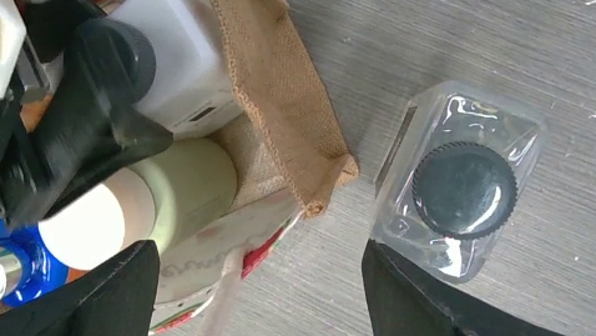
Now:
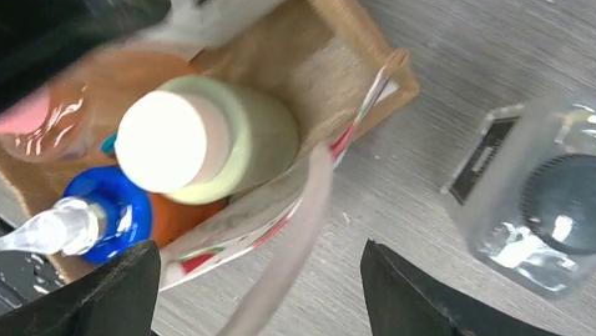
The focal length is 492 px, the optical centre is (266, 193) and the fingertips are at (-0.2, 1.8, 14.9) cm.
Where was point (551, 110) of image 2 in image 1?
[436, 100]
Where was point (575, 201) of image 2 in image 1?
[455, 189]
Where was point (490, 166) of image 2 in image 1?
[394, 159]
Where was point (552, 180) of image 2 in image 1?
[433, 172]
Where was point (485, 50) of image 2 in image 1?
[399, 40]
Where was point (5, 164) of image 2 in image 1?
out of view
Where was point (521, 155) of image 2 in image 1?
[413, 147]
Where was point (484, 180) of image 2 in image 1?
[389, 173]
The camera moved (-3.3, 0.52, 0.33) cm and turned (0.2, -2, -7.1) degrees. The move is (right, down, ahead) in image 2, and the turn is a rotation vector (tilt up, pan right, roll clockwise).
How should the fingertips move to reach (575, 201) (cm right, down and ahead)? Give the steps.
Same point in image 1: (455, 189)
Lens distortion: small
Without the rotation = (455, 189) rotated by (-0.2, 2, 7.1) degrees = (474, 215)
Shift in x = 474 - 575 = -101 px
Pixels from centre = 474 - 266 = 208 px
Depth = (focal length * move right - pixels from centre * move ahead) / shift = (492 * (-3.3) - 208 * 0.33) / (-101) = (-1623.6 - 68.64) / (-101) = -1692.24 / (-101) = 16.8 cm
Right of the camera = (x - centre x) * depth / focal length = (575 - 266) * 16.8 / 492 = 10.6 cm
Down from the camera = (y - centre y) * depth / focal length = (201 - 193) * 16.8 / 492 = 0.3 cm
Offset = (right, down, depth) - fingertips = (10.6, 0.3, 16.8) - (-0.2, 1.8, 14.9) = (10.8, -1.5, 1.9) cm
Between the fingers? no
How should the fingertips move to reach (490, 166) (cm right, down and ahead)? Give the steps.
Same point in image 1: (394, 159)
Lens distortion: small
Without the rotation = (394, 159) rotated by (-0.2, 2, 7.1) degrees = (416, 178)
Shift in x = 416 - 490 = -74 px
Pixels from centre = 416 - 266 = 150 px
Depth = (focal length * move right - pixels from centre * move ahead) / shift = (492 * (-3.3) - 150 * 0.33) / (-74) = (-1623.6 - 49.5) / (-74) = -1673.1 / (-74) = 22.6 cm
Right of the camera = (x - centre x) * depth / focal length = (490 - 266) * 22.6 / 492 = 10.3 cm
Down from the camera = (y - centre y) * depth / focal length = (166 - 193) * 22.6 / 492 = -1.2 cm
Offset = (right, down, depth) - fingertips = (10.3, -1.2, 22.6) - (-0.2, 1.8, 14.9) = (10.5, -3.0, 7.7) cm
Between the fingers? no
